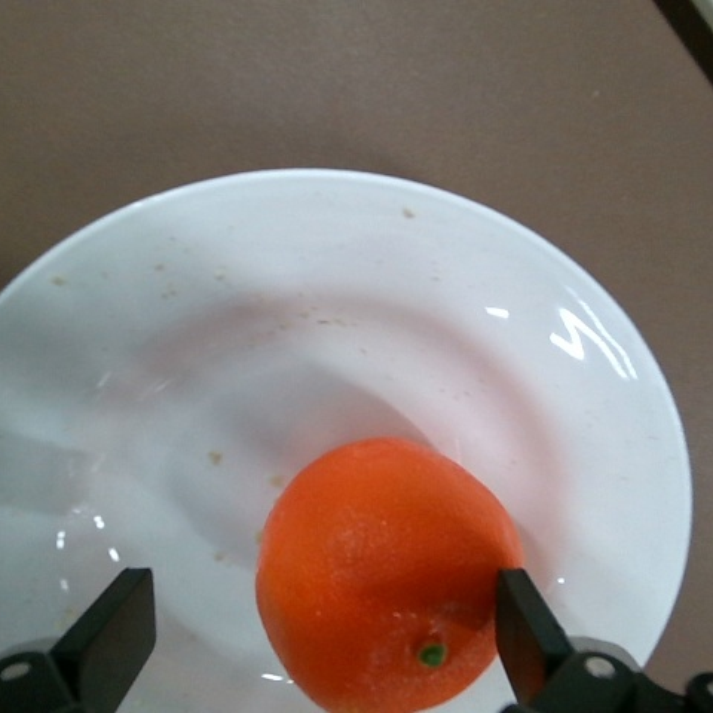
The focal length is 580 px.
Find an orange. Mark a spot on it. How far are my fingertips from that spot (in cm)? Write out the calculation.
Where the fingertips would meet: pixel (325, 580), depth ≈ 16.4 cm
Orange: pixel (386, 574), depth ≈ 13.5 cm
Ahead = object depth - fingertip depth = 13.5 - 16.4 = -2.9 cm
Right of the fingertips ≈ 1.6 cm
Down from the fingertips ≈ -1.3 cm
Straight-line distance = √(ahead² + right² + down²) = √((-2.9)² + 1.6² + (-1.3)²) = 3.6 cm
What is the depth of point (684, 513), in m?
0.160
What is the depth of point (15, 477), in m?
0.177
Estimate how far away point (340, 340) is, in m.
0.175
